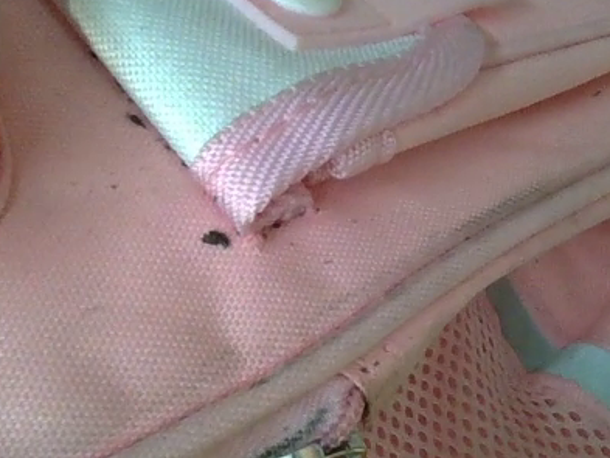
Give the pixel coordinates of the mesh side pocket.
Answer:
[536,415]

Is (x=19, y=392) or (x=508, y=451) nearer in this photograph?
(x=19, y=392)

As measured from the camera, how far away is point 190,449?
0.237ft

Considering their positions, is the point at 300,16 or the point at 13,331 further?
the point at 300,16

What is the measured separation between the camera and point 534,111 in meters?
0.116

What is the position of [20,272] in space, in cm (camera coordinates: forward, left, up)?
(7.9, 3.6, -0.6)

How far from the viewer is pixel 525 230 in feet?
0.340

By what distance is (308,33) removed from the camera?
0.096m

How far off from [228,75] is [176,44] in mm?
10

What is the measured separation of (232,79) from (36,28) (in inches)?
1.36

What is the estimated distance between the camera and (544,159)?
110 millimetres

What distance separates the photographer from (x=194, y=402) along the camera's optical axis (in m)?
0.074

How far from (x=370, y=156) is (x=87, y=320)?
0.147ft

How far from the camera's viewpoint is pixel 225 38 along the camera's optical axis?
9.4 centimetres

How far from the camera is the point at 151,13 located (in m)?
0.096

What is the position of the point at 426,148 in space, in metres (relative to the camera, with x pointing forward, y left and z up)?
(0.102, -0.020, 0.013)

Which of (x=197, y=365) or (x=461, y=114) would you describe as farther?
(x=461, y=114)

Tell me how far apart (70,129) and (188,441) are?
0.160ft
